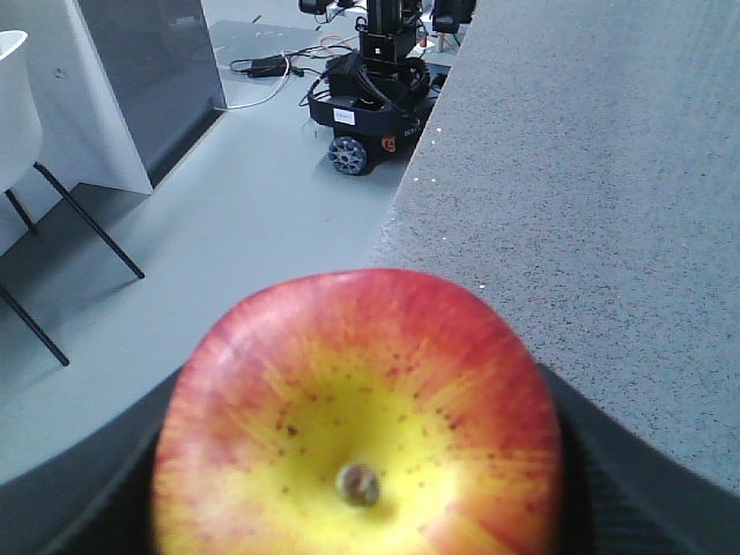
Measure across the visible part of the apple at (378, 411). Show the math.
True size: about 5.9 cm
Edges: (168, 411), (555, 411)
Size in pixels = 555 - 168 = 387 px
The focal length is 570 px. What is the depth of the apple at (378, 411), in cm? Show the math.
Depth = focal length * true size / size in pixels = 570 * 5.9 / 387 = 8.7 cm
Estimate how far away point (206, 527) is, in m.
0.08
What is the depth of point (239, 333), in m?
0.09
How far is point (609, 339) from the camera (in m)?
0.54
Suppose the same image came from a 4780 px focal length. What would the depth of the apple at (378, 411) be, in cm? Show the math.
Depth = focal length * true size / size in pixels = 4780 * 5.9 / 387 = 72.9 cm
